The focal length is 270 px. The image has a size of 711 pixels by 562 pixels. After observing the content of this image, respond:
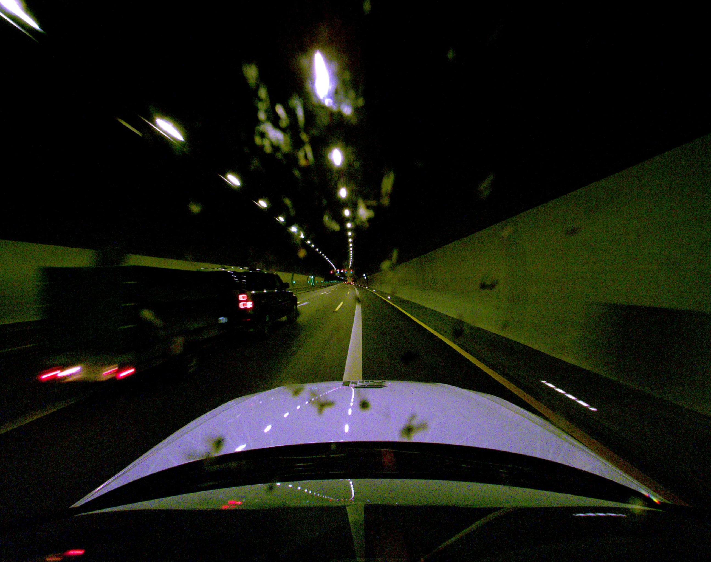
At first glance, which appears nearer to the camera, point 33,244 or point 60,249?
point 33,244

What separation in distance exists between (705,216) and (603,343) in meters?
2.08

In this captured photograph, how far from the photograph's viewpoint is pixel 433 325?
329 inches

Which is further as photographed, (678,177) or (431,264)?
(431,264)

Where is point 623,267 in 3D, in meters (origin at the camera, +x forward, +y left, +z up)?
(3.98, -3.94, 0.18)

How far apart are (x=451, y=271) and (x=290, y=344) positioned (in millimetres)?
7825

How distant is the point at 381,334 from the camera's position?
24.4 ft

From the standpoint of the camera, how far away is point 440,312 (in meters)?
11.7

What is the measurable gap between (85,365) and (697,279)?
692 centimetres

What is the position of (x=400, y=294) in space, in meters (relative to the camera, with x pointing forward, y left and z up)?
(24.58, -3.69, -1.33)

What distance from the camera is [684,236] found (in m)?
3.20

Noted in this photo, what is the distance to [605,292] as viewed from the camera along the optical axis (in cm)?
429

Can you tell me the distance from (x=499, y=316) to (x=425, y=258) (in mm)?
8325

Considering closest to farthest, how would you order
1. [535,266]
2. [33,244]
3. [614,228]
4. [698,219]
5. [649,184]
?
1. [698,219]
2. [649,184]
3. [614,228]
4. [535,266]
5. [33,244]

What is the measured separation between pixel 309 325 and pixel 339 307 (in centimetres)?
586

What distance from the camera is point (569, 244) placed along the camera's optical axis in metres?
4.95

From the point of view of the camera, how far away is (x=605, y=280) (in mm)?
4279

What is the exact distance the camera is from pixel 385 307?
14.8 meters

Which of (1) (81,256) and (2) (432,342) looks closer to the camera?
(2) (432,342)

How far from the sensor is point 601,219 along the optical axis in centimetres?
422

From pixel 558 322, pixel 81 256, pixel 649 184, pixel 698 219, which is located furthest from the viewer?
pixel 81 256

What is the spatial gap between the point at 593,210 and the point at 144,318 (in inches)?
276

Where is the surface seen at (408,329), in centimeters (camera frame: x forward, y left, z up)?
(807, -146, -150)
